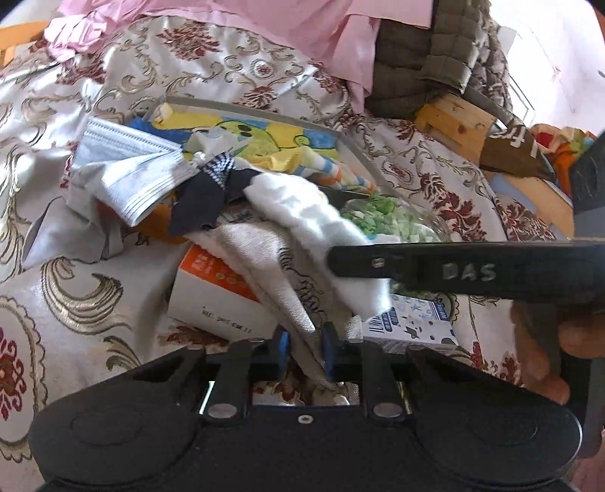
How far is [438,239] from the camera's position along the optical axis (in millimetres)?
308

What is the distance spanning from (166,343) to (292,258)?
0.308ft

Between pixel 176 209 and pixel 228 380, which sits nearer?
pixel 228 380

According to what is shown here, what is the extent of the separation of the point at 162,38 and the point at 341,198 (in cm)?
58.9

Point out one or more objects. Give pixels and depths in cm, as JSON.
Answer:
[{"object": "floral satin bedspread", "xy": [76, 280], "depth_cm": 12.9}, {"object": "orange-and-white cardboard box", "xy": [212, 293], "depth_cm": 15.7}]

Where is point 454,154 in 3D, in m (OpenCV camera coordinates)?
(0.348, -0.251, 0.567)

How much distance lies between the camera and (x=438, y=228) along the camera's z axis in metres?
0.325

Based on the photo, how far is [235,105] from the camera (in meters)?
0.440

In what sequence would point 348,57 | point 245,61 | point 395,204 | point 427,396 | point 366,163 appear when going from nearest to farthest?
point 427,396 → point 395,204 → point 366,163 → point 245,61 → point 348,57

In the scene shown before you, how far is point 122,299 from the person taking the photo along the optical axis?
143 millimetres

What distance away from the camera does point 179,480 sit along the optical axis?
3.7cm

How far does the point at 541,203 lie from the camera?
0.424 metres

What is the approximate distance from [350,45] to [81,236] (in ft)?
2.721

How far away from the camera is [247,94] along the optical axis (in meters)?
0.492

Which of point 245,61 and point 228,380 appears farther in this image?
point 245,61

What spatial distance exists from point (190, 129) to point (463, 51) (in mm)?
732

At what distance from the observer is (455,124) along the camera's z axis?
62.3 centimetres

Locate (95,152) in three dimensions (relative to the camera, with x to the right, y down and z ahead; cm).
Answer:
(-15.6, -8.0, 15.5)
